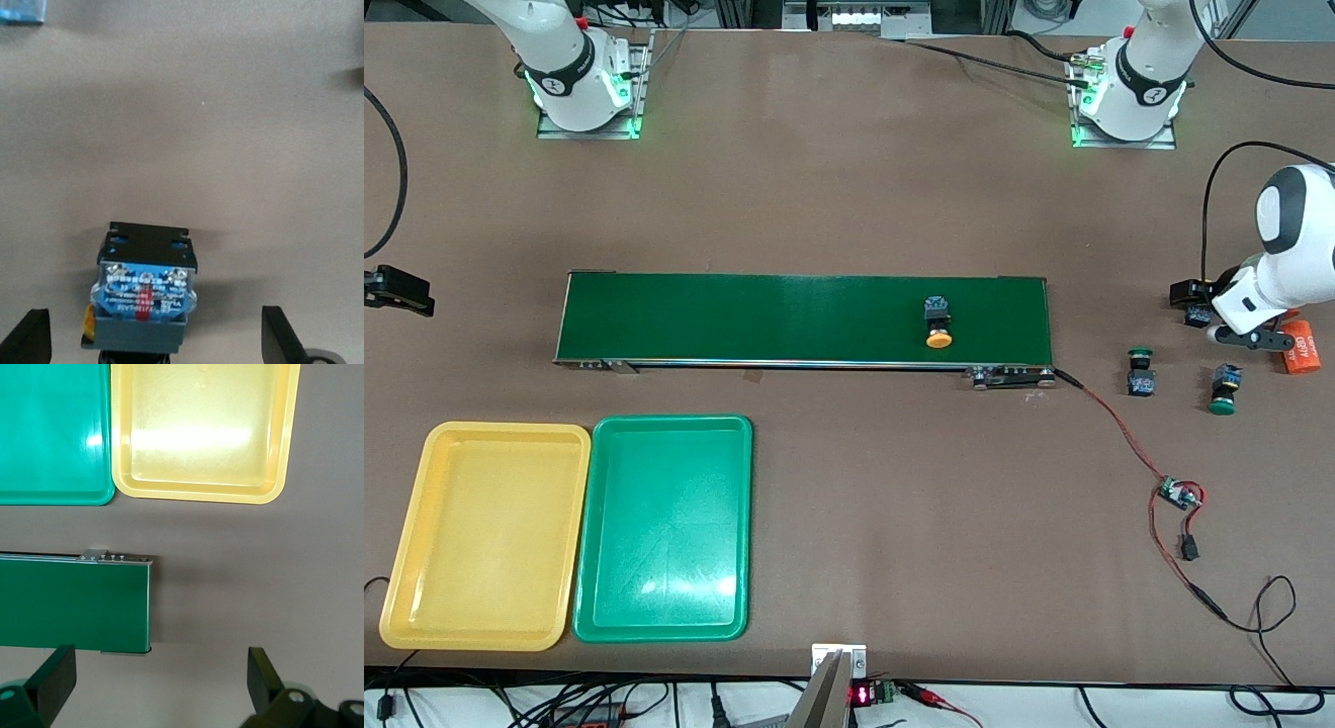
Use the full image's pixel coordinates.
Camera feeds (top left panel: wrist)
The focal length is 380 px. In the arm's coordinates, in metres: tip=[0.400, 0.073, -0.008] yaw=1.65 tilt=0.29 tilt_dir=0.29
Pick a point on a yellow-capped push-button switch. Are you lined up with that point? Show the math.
Yellow-capped push-button switch: pixel (142, 299)
Going straight down, the gripper lands at: (157, 317)
Error right in the image ≈ -0.005 m
Error up in the image ≈ 0.029 m
Image right, in the arm's axes = (cos(yaw), sin(yaw)) = (cos(1.65), sin(1.65)) = (-0.079, 0.997)
Image up, in the arm's axes = (-sin(yaw), cos(yaw)) = (-0.997, -0.079)
Move = error right × image right + error up × image up = -0.005 × (-0.079, 0.997) + 0.029 × (-0.997, -0.079) = (-0.029, -0.007) m
New position = tip + move = (0.400, 0.073) + (-0.029, -0.007) = (0.371, 0.066) m
Distance to move = √((-0.029)² + (-0.007)²) = 0.030 m
Lined up (within 0.02 m)? 0.030 ≥ 0.02, so no
